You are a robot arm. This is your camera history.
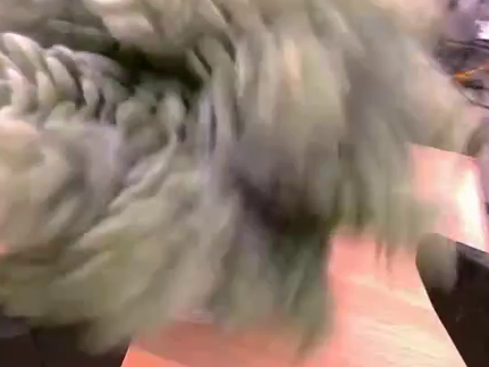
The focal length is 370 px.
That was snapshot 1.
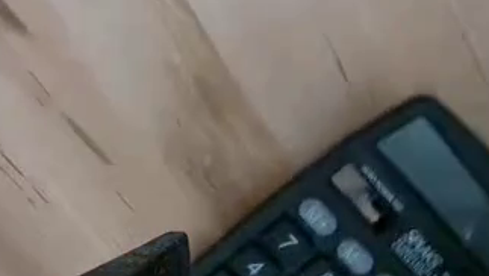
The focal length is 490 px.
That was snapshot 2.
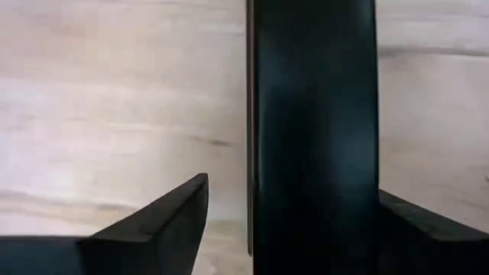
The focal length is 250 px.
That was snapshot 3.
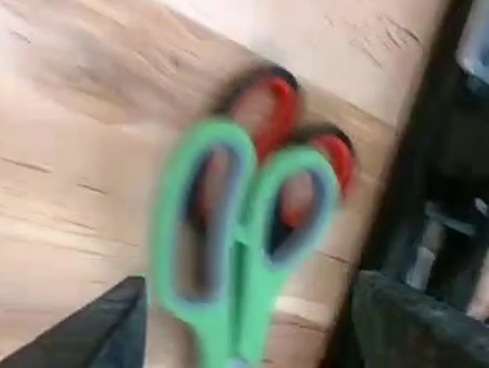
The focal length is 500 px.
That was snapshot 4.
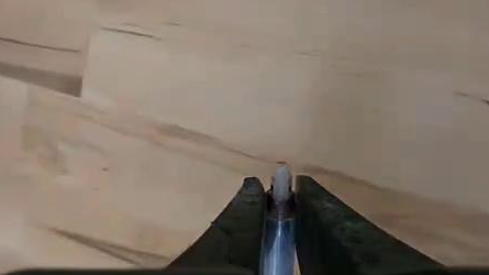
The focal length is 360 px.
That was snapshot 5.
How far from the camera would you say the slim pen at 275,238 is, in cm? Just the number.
10.3
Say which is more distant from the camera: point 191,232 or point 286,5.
point 191,232
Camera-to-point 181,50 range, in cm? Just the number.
15.2
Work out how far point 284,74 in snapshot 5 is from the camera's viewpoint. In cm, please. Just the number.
14.1
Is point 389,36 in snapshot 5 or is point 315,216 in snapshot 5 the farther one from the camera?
point 389,36 in snapshot 5
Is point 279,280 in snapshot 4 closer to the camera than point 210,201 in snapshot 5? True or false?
False.
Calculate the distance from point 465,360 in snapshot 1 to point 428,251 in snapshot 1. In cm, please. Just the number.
2.7
